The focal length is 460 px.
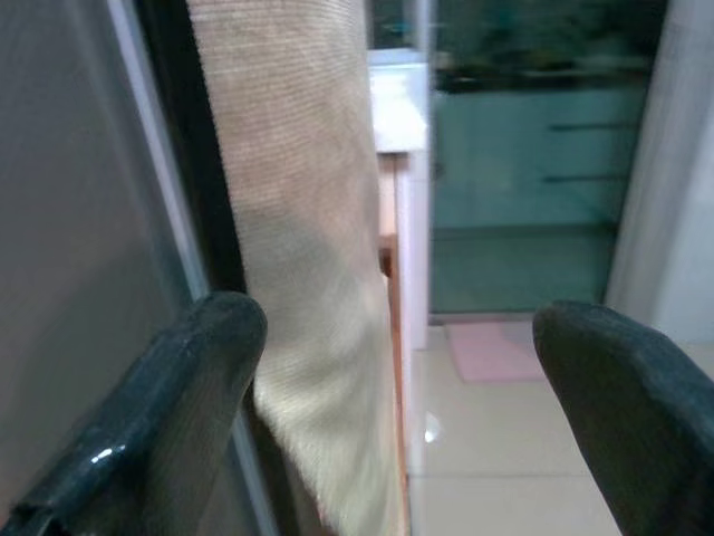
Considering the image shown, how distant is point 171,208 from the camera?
12.2cm

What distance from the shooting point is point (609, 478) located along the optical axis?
0.076m

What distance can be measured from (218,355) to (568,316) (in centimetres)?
6.8

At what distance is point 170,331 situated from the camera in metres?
0.077

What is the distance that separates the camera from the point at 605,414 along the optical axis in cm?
7.6

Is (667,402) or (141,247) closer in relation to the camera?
(667,402)

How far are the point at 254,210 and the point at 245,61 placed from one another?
1.42 inches

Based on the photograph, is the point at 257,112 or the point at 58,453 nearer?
the point at 58,453

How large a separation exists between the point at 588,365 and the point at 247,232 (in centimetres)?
8.6

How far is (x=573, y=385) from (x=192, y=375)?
0.069m

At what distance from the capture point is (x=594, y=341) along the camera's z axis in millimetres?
81

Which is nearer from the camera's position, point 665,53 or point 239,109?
point 239,109

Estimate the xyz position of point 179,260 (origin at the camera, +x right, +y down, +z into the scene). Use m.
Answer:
(-0.052, -0.003, 0.130)

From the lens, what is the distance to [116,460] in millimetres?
56

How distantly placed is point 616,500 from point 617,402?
1.7 centimetres

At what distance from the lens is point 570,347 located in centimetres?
8.9

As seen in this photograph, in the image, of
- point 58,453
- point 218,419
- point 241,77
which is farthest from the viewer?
point 241,77

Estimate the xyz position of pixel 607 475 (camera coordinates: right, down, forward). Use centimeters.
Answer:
(4.1, 3.4, 7.7)

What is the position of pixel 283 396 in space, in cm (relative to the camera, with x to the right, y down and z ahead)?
(-2.5, 4.0, 14.4)

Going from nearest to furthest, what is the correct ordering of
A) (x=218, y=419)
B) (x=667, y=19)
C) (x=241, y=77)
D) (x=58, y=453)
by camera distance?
1. (x=58, y=453)
2. (x=218, y=419)
3. (x=241, y=77)
4. (x=667, y=19)

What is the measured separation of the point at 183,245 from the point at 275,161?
3.6 cm

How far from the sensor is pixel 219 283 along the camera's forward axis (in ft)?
0.420

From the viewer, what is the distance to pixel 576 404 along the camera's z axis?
0.086 meters
